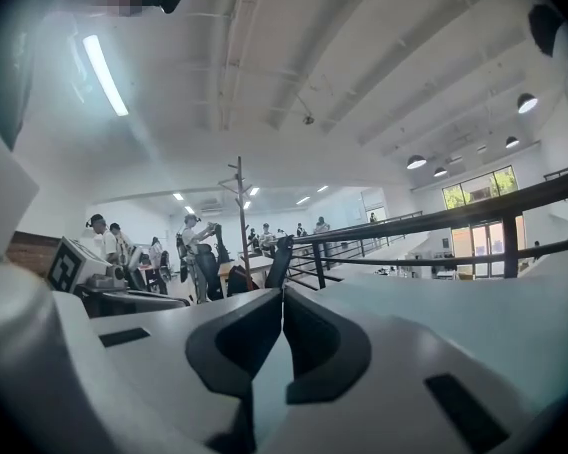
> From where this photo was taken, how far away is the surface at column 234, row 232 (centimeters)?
The surface at column 234, row 232 sits about 553.8 centimeters away.
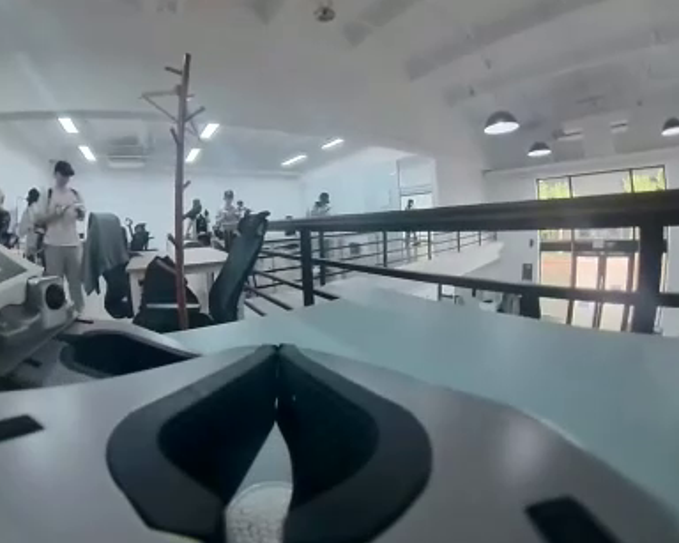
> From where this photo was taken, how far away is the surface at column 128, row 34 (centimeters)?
The surface at column 128, row 34 sits about 150.1 centimeters away.
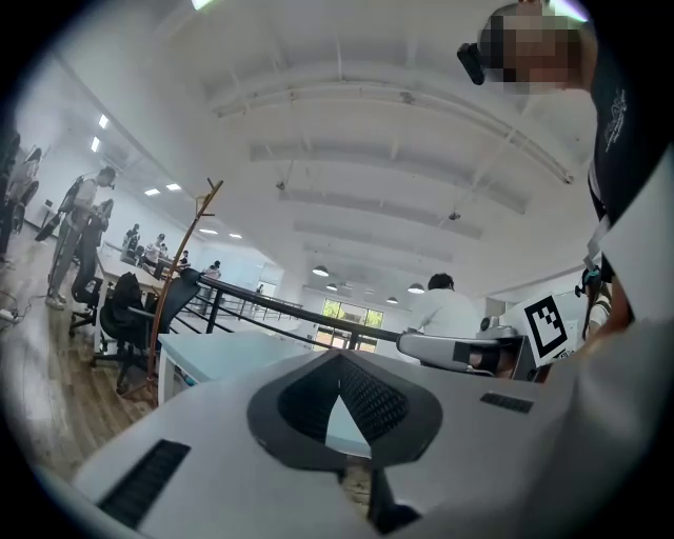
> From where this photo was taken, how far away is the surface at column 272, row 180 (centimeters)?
The surface at column 272, row 180 sits about 351.4 centimeters away.
